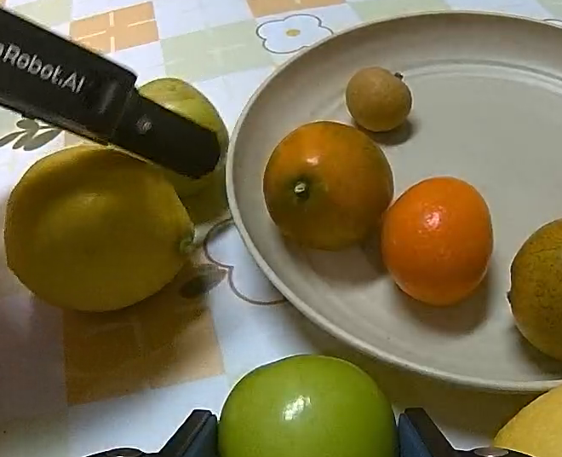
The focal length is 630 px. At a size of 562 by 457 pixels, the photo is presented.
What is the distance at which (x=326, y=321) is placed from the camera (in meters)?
0.180

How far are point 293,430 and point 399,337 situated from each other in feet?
0.267

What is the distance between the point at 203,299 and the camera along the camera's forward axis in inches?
8.84

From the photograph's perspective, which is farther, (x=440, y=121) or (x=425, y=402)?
(x=440, y=121)

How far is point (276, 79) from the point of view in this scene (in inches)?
10.31

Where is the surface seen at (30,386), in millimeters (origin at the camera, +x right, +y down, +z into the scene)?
(-89, 54, 207)

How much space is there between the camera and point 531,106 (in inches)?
10.47

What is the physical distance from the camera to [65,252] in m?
0.192

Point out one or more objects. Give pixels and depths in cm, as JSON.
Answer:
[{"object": "beige plate", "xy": [508, 56], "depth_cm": 28.1}, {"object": "large lemon", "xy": [100, 235], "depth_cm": 19.2}, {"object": "bright green apple", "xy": [308, 448], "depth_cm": 12.5}]

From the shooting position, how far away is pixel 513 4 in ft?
1.136

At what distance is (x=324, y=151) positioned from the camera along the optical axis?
200 mm

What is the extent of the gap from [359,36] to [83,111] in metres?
0.162

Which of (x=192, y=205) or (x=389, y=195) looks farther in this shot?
(x=192, y=205)

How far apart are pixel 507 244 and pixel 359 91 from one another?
87mm

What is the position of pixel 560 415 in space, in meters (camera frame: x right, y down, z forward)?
(0.062, 0.041, 0.127)

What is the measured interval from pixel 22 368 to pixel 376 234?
13.7 centimetres

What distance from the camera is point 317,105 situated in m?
0.272

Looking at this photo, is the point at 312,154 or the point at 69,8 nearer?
the point at 312,154
